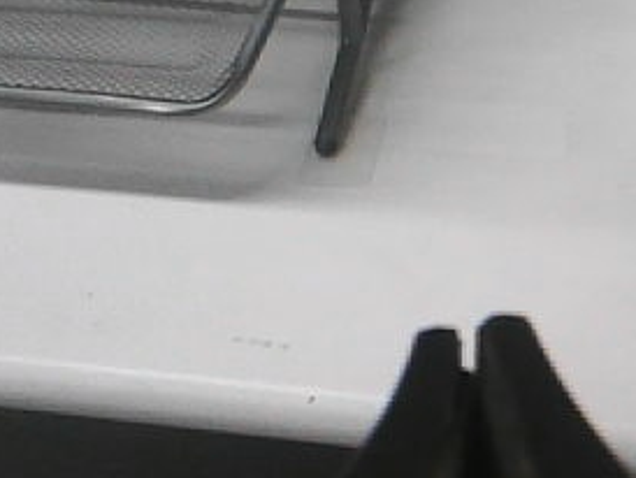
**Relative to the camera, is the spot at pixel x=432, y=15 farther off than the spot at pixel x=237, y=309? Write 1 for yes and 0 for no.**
1

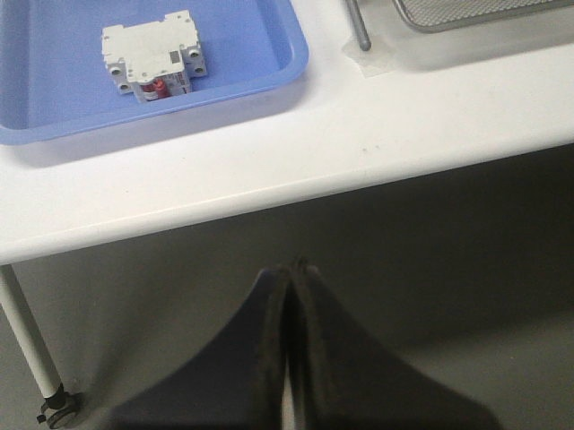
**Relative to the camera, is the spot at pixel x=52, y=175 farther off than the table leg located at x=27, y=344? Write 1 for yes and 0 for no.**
0

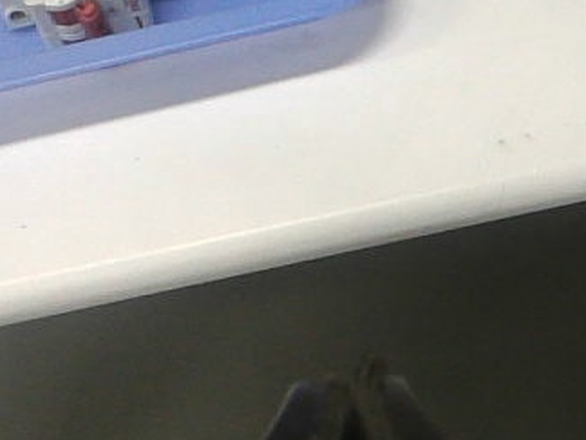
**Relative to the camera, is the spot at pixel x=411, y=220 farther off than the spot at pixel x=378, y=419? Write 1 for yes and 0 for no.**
1

